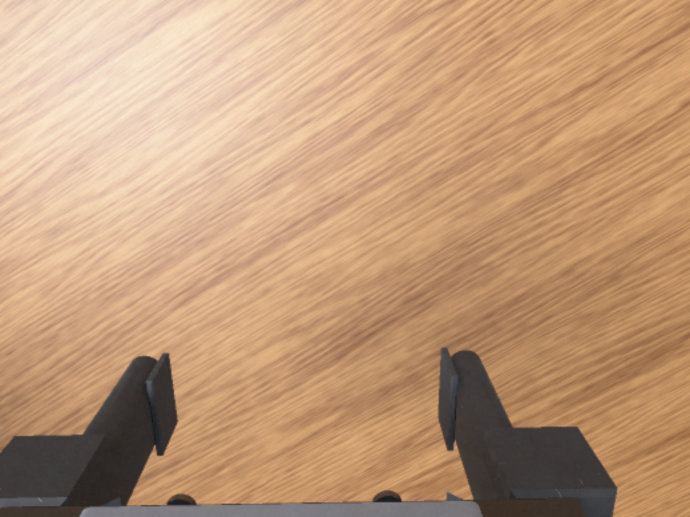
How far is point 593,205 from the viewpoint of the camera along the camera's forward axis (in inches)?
10.44

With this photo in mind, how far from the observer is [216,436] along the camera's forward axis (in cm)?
30.1

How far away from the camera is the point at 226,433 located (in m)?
0.300

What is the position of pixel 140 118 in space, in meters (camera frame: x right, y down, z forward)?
(-0.092, -0.062, 0.248)

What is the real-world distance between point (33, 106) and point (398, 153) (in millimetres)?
164

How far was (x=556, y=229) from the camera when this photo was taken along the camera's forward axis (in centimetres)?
26.8

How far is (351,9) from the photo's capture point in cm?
23.6

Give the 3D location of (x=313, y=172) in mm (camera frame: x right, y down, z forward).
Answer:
(-15, -40, 257)

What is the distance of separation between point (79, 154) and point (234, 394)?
0.140 m

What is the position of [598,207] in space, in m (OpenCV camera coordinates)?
(0.120, -0.024, 0.266)

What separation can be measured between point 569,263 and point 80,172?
0.236m

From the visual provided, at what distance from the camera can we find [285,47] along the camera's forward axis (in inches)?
9.46

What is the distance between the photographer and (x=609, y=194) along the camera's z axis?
0.264m

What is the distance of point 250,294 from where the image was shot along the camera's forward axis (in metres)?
0.276

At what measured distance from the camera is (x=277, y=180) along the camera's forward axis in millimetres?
258
